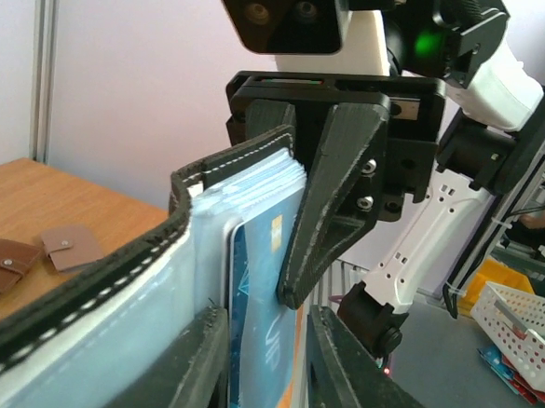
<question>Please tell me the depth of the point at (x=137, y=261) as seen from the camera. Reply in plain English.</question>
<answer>It's roughly 6.4 centimeters from the lens.</answer>
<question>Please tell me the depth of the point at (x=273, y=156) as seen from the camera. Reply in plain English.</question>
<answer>It's roughly 12.3 centimeters from the lens.</answer>
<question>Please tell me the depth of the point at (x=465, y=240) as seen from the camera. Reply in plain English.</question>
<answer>It's roughly 79.3 centimeters from the lens.</answer>
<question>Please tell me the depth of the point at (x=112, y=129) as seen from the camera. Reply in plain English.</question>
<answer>It's roughly 80.8 centimeters from the lens.</answer>
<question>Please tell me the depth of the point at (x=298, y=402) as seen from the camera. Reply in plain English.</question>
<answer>It's roughly 49.7 centimeters from the lens.</answer>
